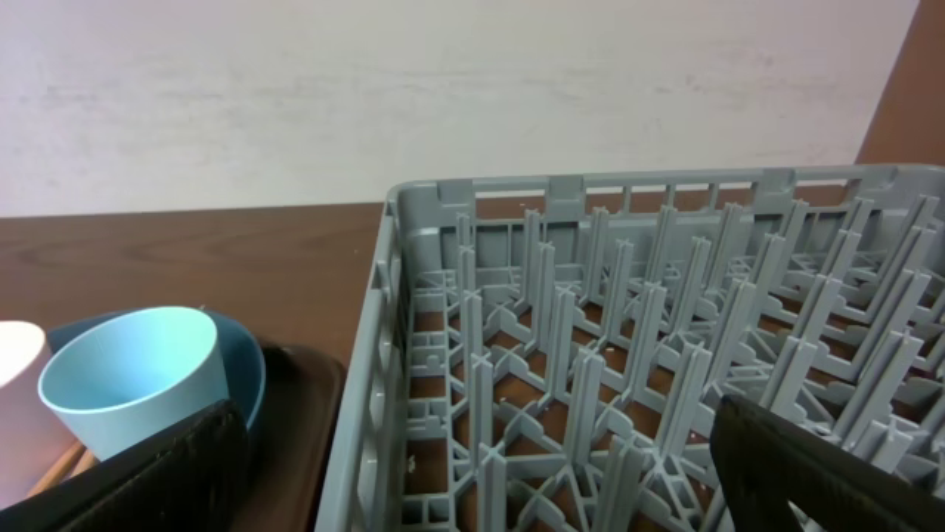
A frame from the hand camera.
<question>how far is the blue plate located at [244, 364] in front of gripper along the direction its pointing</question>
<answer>roughly 17.4 centimeters</answer>
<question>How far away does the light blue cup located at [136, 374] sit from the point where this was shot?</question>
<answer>roughly 26.9 centimeters</answer>
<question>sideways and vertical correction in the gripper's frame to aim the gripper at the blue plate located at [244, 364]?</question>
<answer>14.2 centimeters left; 11.1 centimeters down</answer>
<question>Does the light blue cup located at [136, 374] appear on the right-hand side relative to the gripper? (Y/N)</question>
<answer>N</answer>
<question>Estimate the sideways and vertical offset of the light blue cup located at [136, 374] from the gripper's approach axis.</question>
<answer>18.9 centimeters left; 9.7 centimeters down</answer>
